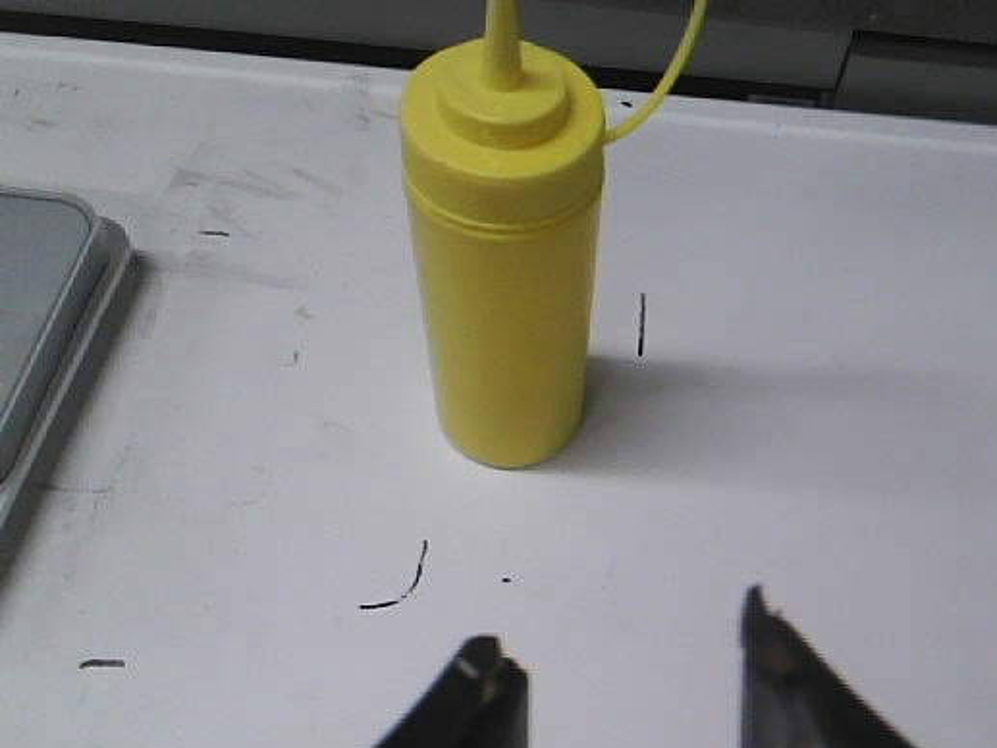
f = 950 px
The yellow bottle located at <500, 268> sits 294 millimeters from the camera.
The gripper is lined up with the yellow bottle located at <500, 268> once it moves 39 millimeters left and 17 millimeters up.
